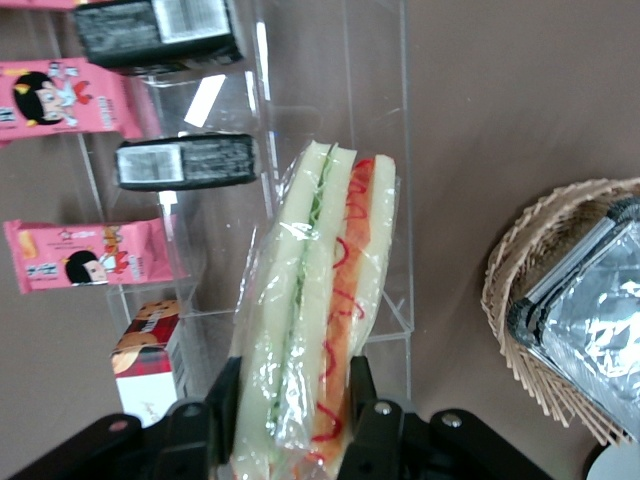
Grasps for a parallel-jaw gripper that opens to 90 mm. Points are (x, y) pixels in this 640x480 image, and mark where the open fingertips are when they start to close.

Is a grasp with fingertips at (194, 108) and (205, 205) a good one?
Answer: Yes

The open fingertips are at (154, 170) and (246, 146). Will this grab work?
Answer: No

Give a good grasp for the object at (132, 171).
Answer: [[192, 114], [205, 200]]

